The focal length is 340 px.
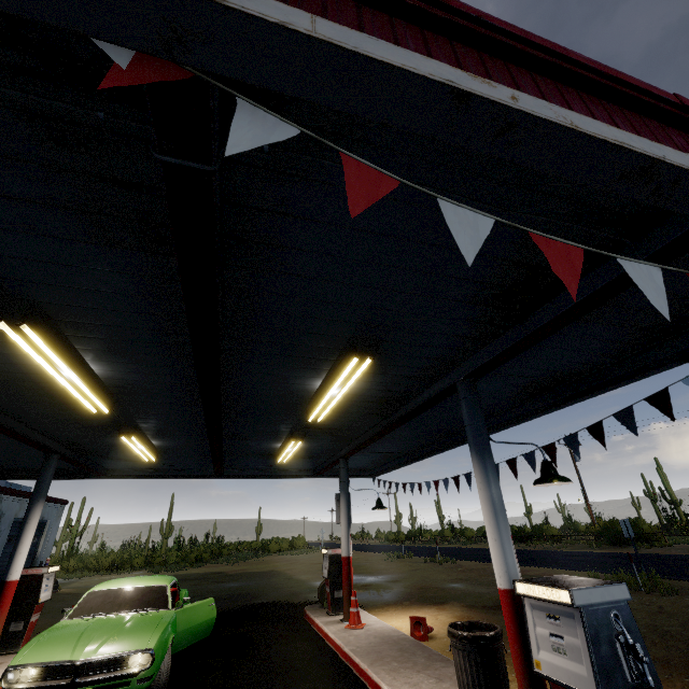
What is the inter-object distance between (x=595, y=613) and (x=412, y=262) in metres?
3.29

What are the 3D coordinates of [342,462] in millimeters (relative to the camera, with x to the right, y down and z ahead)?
(-48, 3497, 10219)

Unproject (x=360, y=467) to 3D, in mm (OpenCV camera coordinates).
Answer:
(614, 4850, 13555)

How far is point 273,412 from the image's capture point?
6770 mm

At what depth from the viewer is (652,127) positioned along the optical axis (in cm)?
223

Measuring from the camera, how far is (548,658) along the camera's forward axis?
3008 mm

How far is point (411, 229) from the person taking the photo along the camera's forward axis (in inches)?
106

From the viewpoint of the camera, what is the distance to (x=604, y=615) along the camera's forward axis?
284 centimetres

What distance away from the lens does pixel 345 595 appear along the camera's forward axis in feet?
28.7

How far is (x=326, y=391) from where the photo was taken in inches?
216

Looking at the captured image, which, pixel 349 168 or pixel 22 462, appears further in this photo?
pixel 22 462

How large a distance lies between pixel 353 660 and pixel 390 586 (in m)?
9.31

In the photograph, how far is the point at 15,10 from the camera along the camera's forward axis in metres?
1.28

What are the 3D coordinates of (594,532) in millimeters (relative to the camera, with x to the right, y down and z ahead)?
(19776, 14843, 27219)

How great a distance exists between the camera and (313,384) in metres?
5.54

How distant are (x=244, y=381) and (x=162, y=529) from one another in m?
65.5

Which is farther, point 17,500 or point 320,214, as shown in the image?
point 17,500

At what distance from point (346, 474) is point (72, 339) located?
789 cm

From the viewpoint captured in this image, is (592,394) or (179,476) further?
(179,476)

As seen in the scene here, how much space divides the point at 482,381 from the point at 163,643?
6531 millimetres

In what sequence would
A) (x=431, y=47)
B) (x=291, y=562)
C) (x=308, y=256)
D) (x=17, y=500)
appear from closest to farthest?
(x=431, y=47)
(x=308, y=256)
(x=17, y=500)
(x=291, y=562)

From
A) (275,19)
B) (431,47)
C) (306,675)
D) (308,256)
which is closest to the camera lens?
(275,19)

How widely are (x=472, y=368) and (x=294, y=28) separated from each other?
424cm
